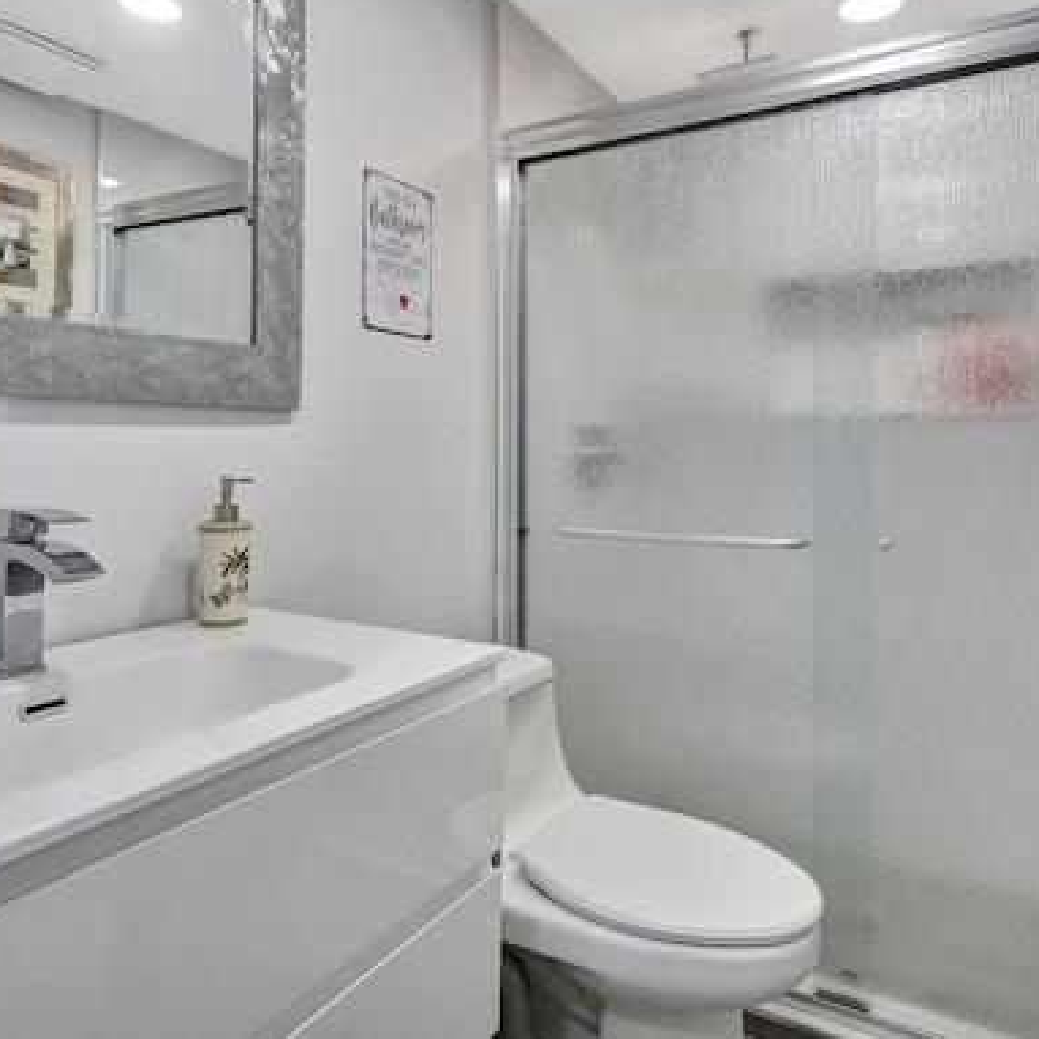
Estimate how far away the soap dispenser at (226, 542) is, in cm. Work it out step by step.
Edge pixels: (226, 475), (221, 627)
Actual size ≈ 20.9 cm
Apparent size = √((226 − 221)² + (627 − 475)²) = 152 px
Focal length ≈ 830 px
Depth = focal length × actual size / apparent size = 830 × 20.9 / 152 = 114.1 cm
